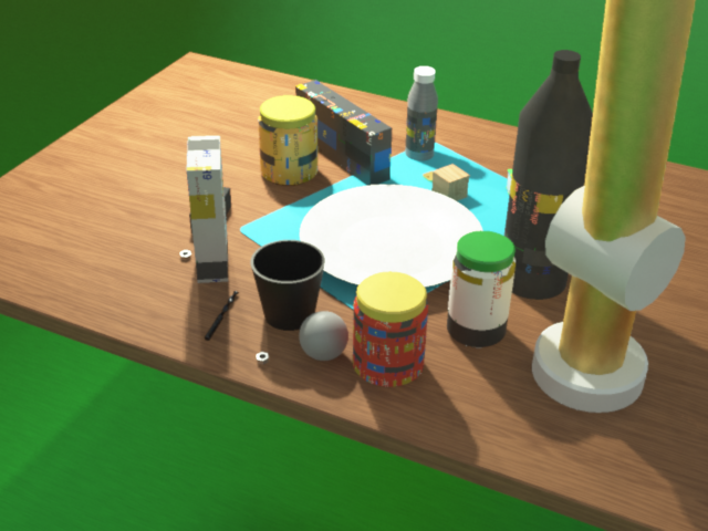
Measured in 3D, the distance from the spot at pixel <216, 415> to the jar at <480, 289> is 3.5 ft.
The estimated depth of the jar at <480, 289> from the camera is 3.6 ft.
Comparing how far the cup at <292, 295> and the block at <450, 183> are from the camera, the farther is the block.
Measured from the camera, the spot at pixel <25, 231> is 4.4 ft away.
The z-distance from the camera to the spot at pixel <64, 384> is 6.9 ft.
